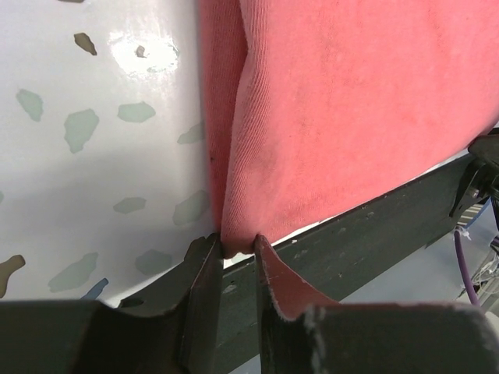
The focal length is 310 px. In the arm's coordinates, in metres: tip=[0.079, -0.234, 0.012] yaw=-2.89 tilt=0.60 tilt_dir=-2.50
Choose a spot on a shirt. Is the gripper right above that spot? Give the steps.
Shirt: at (343, 101)
Going straight down, the gripper lands at: (237, 239)
Error right in the image ≈ 0.062 m
Error up in the image ≈ 0.055 m
Image right, in the arm's axes = (cos(yaw), sin(yaw)) = (cos(-2.89), sin(-2.89)) = (-0.969, -0.249)
Image up, in the arm's axes = (-sin(yaw), cos(yaw)) = (0.249, -0.969)
Move = error right × image right + error up × image up = 0.062 × (-0.969, -0.249) + 0.055 × (0.249, -0.969) = (-0.046, -0.069) m
Target = tip + move = (0.079, -0.234) + (-0.046, -0.069) = (0.033, -0.303) m
Distance to move = √((-0.046)² + (-0.069)²) = 0.083 m
Lined up (within 0.02 m)? 0.083 ≥ 0.02, so no
